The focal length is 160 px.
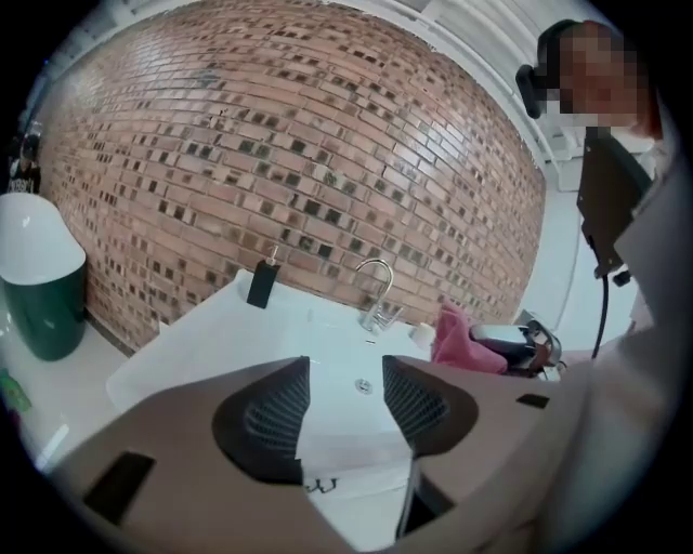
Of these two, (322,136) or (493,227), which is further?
(493,227)

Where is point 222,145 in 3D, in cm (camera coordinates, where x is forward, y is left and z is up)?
(41.4, 45.3, 47.0)

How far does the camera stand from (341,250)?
1.966 ft

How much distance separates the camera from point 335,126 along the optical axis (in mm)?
488

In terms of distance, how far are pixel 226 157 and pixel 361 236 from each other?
58.2 cm

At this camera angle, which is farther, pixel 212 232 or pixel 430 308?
pixel 430 308

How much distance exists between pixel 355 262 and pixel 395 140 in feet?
1.769

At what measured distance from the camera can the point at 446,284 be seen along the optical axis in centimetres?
75.5

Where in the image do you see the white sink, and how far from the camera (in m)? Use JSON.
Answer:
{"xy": [217, 335], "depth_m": 0.273}

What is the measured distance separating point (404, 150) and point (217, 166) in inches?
28.65

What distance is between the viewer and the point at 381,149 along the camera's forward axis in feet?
1.785

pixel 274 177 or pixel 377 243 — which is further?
pixel 377 243

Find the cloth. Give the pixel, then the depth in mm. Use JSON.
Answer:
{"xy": [455, 338], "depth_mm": 145}

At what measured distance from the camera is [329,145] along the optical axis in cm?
50.3

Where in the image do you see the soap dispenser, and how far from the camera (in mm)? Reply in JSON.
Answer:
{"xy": [262, 284], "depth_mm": 444}

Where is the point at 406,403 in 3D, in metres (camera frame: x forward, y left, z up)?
(0.071, -0.032, -0.069)

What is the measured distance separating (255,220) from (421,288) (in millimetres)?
746

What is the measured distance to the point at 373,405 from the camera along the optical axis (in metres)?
0.295

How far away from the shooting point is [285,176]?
0.498 m

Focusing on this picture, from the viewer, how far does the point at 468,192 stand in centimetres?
67.4
